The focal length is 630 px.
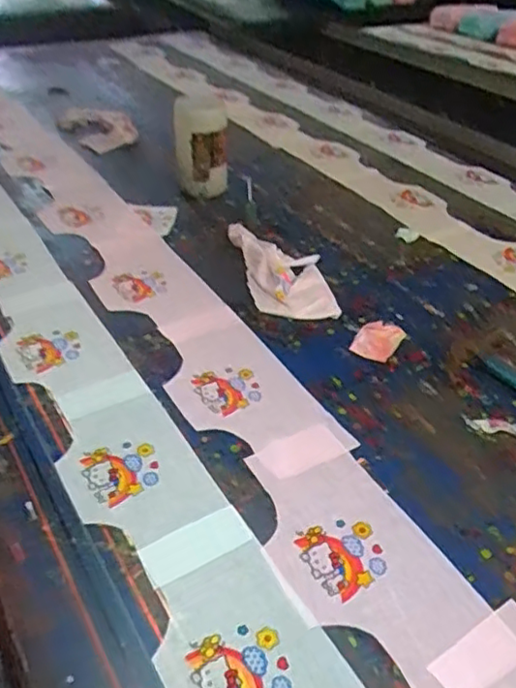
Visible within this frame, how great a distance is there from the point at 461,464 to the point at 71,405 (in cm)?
45.1

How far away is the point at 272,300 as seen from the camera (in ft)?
2.99

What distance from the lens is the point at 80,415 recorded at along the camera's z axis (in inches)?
28.85

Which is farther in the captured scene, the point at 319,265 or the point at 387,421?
the point at 319,265

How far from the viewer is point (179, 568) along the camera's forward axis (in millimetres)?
587

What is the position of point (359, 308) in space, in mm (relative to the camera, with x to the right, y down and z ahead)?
(146, -51, 907)

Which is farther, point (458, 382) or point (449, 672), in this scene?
point (458, 382)

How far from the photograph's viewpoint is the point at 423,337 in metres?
0.86

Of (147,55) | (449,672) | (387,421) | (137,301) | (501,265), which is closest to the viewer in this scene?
(449,672)

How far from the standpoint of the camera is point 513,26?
2.09 m

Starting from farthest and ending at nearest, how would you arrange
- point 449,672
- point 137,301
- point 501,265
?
point 501,265, point 137,301, point 449,672

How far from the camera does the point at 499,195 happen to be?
3.958 feet

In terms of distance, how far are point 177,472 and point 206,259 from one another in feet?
1.34

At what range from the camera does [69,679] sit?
511mm

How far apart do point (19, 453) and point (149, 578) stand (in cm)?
21.7

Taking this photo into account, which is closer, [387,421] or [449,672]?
[449,672]

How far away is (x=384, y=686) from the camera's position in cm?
50.9

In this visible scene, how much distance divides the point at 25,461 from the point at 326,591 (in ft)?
1.13

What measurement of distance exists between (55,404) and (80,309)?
0.553 feet

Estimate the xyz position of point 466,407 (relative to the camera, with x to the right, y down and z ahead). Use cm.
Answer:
(24.8, 7.6, 75.1)

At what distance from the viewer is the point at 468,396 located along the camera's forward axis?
767 mm

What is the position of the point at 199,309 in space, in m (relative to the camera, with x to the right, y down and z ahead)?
(-0.082, -0.048, 0.892)
